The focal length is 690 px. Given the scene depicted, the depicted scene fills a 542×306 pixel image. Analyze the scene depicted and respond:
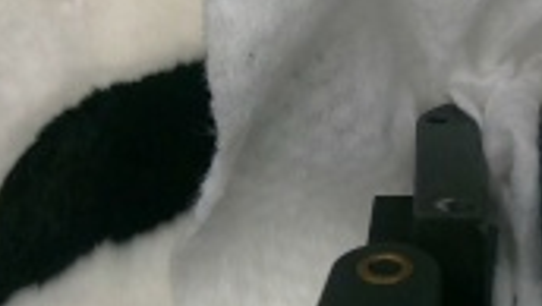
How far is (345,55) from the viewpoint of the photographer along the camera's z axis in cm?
10.4

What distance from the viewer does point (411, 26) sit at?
0.352ft

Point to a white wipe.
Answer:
[389,26]

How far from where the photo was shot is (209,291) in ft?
0.320

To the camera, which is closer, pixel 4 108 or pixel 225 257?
pixel 225 257

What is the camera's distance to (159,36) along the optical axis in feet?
0.374

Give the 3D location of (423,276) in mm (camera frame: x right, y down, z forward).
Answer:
(15, 12, 68)

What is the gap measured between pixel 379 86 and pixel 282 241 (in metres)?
0.029

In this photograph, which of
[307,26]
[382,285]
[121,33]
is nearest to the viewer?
[382,285]

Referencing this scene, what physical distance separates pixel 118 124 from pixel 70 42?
3.8 centimetres

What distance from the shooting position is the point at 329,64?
0.104m

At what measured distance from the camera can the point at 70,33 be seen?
0.448 ft

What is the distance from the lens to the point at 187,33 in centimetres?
11.0

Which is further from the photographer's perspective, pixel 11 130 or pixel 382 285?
pixel 11 130

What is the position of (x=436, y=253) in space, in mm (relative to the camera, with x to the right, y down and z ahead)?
(18, 11, 75)

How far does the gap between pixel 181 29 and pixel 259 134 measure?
0.024 meters

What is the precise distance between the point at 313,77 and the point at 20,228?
0.046m

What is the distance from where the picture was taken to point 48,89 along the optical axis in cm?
13.8
